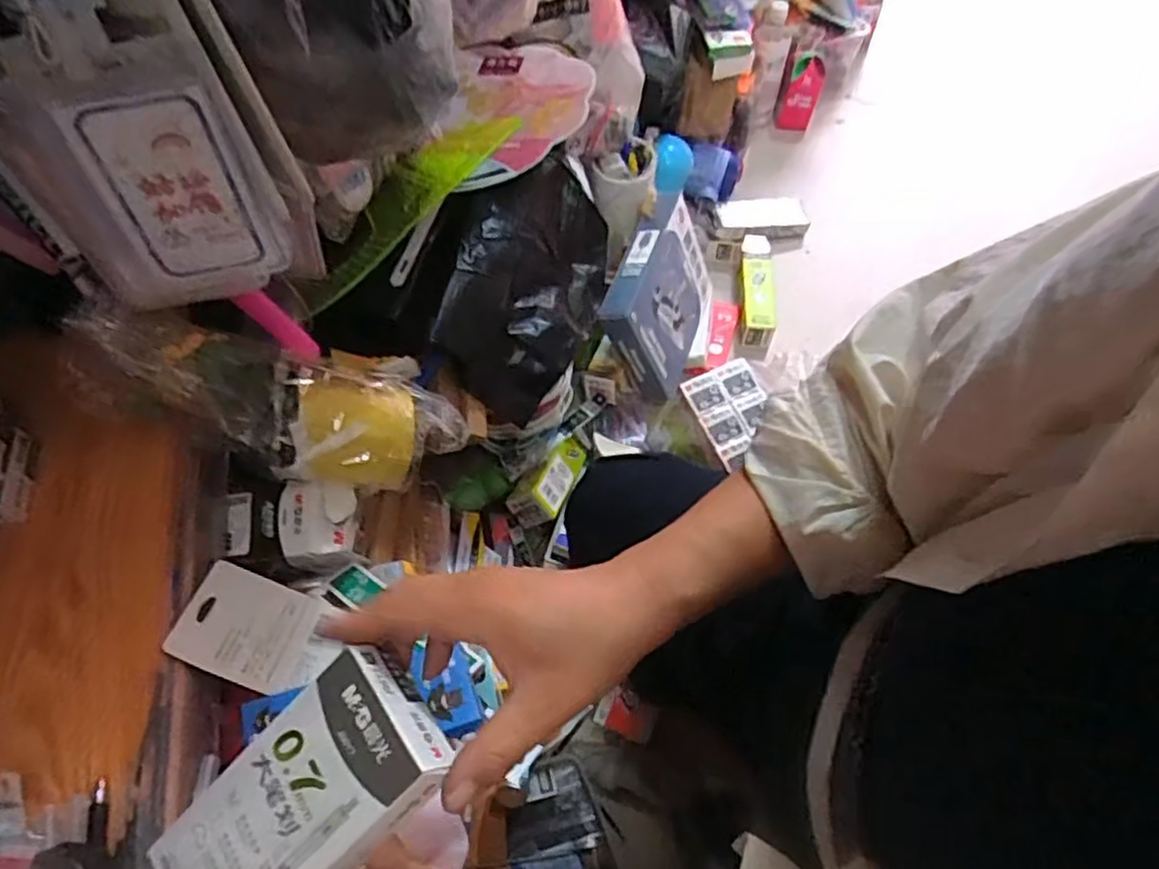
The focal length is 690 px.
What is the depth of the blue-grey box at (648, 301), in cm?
98.3
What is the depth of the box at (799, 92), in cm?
130.1
